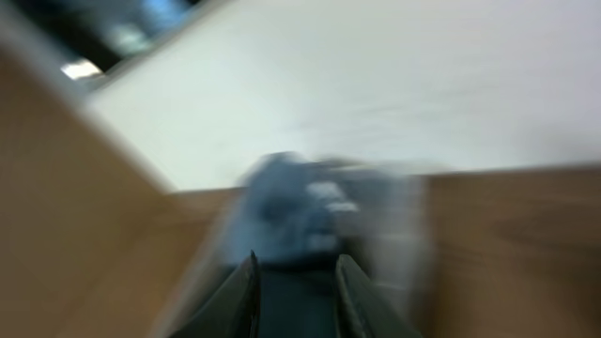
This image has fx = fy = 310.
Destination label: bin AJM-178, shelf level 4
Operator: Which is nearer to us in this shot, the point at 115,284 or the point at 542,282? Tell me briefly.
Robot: Should be the point at 542,282.
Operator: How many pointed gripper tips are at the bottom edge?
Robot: Two tips
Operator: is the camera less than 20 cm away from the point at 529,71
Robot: no
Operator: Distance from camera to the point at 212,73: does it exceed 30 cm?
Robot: yes
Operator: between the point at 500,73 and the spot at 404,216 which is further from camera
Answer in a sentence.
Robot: The spot at 404,216 is further away.
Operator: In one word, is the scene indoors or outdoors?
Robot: Indoors
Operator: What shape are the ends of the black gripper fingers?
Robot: They taper to narrow points.
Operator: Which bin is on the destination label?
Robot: The destination bin is AJM-178.
